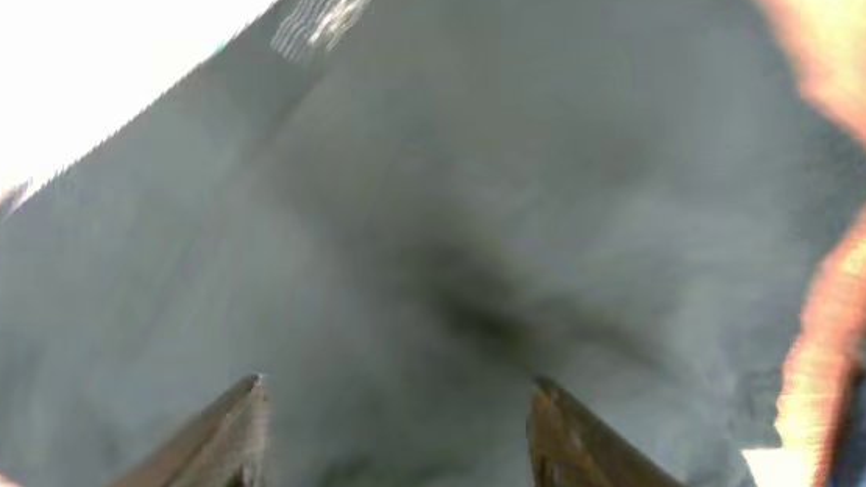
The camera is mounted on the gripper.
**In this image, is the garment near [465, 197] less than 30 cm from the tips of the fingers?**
Yes

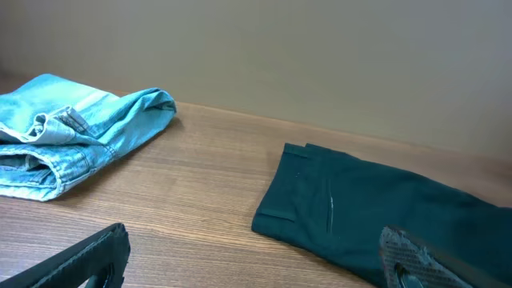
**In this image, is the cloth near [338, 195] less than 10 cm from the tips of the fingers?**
No

